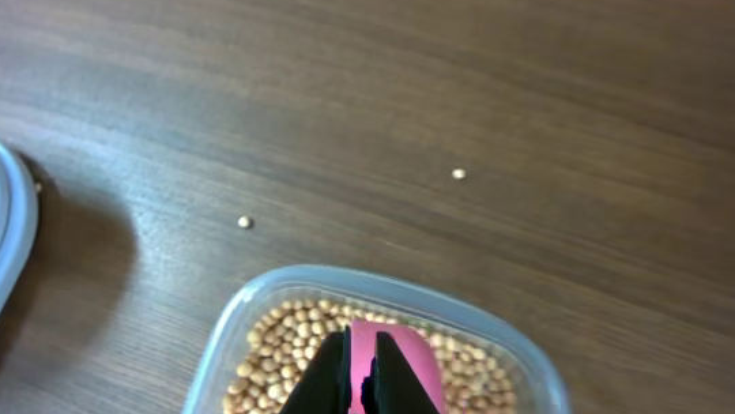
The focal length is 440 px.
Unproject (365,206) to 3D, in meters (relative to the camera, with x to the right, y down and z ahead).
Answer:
(-0.001, -0.001, 0.291)

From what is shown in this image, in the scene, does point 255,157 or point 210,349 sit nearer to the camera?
point 210,349

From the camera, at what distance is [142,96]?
32.4 centimetres

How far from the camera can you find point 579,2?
12.84 inches

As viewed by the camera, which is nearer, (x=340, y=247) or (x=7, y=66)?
(x=340, y=247)

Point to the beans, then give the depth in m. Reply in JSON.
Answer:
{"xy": [281, 347], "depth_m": 0.213}

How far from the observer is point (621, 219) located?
279mm

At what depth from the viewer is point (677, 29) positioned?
1.034ft

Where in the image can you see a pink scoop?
[413, 361]

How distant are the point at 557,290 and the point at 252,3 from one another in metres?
0.305

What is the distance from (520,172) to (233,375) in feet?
0.689

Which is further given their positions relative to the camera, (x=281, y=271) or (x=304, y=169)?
(x=304, y=169)

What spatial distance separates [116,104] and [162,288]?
0.147 metres

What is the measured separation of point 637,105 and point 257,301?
27.8cm

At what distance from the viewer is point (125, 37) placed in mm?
340

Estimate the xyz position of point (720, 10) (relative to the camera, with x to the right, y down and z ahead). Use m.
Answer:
(0.257, -0.143, 0.317)

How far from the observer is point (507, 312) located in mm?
267

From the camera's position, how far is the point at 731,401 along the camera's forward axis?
248mm

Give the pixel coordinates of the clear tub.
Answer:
(339, 281)

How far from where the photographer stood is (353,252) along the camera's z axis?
0.282 meters
